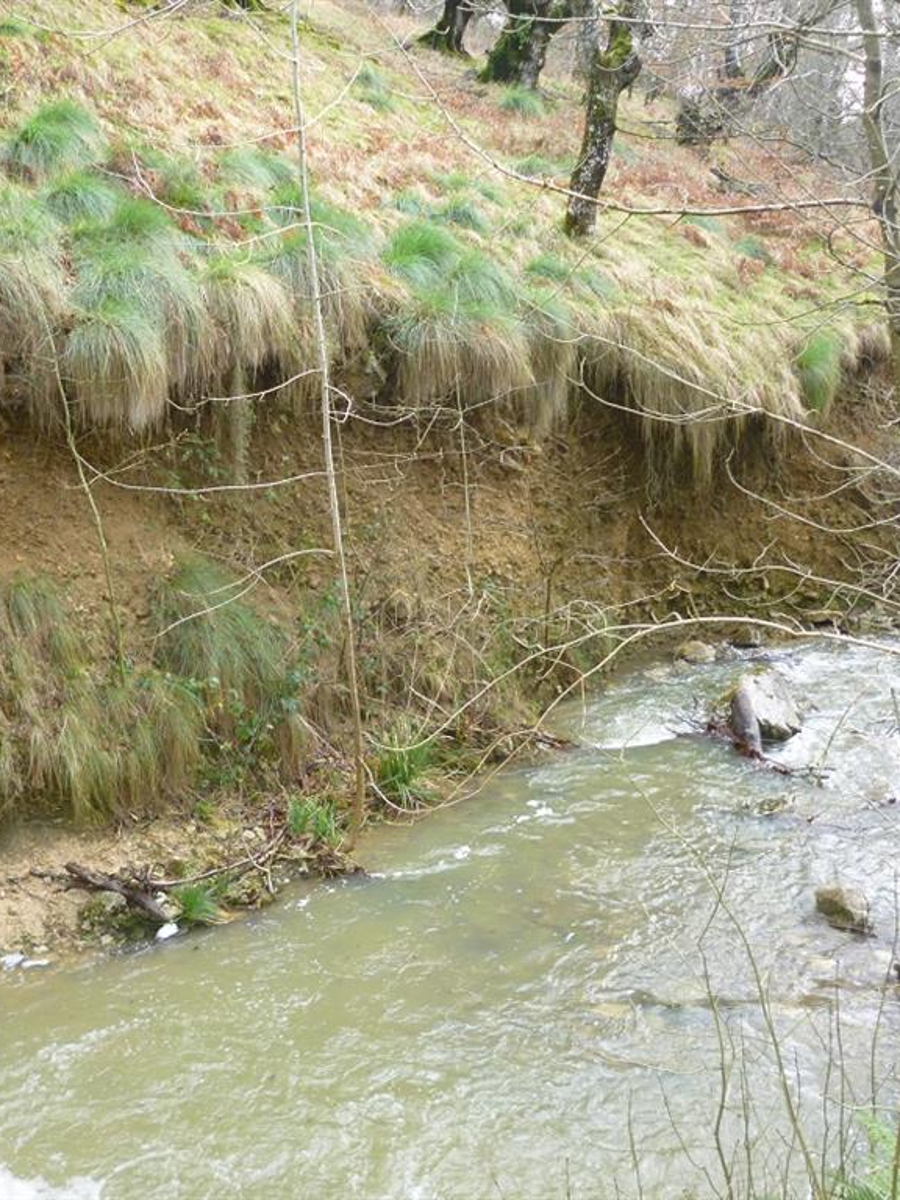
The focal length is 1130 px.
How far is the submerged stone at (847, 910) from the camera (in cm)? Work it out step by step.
Opposite edges: (814, 897), (872, 924)
Physical size ≈ 28.4 cm
Size in pixels = √((872 − 814)² + (924 − 897)²) = 64 px
Depth = focal length × physical size ÷ size in pixels = 1130 × 28.4 ÷ 64 = 501.4 cm
